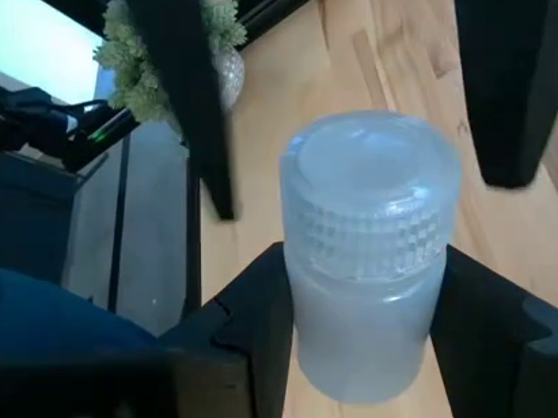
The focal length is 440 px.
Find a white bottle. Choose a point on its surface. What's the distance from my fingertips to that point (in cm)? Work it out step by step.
Where the fingertips would meet: at (361, 258), depth ≈ 10.9 cm
White bottle: at (368, 162), depth ≈ 7.8 cm
Ahead = object depth - fingertip depth = 7.8 - 10.9 = -3.1 cm
Right of the fingertips ≈ -0.2 cm
Down from the fingertips ≈ -2.2 cm
Distance = √(ahead² + right² + down²) = √((-3.1)² + (-0.2)² + (-2.2)²) = 3.8 cm
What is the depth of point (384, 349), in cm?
8.9
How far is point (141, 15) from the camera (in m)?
0.067
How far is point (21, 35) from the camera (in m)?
2.539
